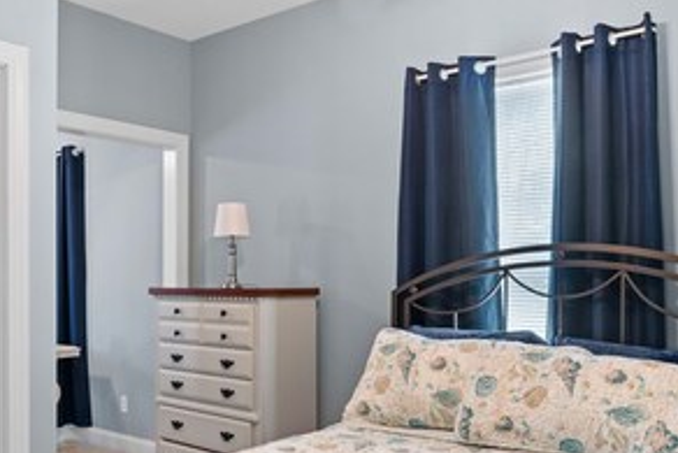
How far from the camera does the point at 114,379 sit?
16.2ft

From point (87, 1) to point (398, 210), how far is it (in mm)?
1975

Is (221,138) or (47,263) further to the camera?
(221,138)

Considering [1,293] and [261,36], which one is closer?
[1,293]

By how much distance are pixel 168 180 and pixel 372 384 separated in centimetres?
229

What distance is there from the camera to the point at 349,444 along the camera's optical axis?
2462 mm

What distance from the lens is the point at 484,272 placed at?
3246 mm

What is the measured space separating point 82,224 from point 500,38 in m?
3.19

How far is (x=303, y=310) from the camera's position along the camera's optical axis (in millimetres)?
3735

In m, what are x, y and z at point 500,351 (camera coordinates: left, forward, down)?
(-0.55, 2.62, 0.44)

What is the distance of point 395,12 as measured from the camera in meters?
3.73

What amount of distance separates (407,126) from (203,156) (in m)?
1.50

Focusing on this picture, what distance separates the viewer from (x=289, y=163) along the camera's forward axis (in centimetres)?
409

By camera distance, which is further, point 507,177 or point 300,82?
point 300,82

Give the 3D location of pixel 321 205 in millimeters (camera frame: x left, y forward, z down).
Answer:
(102, 3961, -101)

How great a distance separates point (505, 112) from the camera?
340cm

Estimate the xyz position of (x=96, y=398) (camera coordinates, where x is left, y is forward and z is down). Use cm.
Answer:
(170, 504, 120)

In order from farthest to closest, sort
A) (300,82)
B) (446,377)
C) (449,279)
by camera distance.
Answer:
(300,82), (449,279), (446,377)

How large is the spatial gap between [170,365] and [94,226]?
1768mm

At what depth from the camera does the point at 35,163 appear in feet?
9.54

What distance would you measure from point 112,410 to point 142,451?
0.42 meters

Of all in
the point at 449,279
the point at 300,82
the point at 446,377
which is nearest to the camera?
the point at 446,377

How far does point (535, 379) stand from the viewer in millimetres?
2456
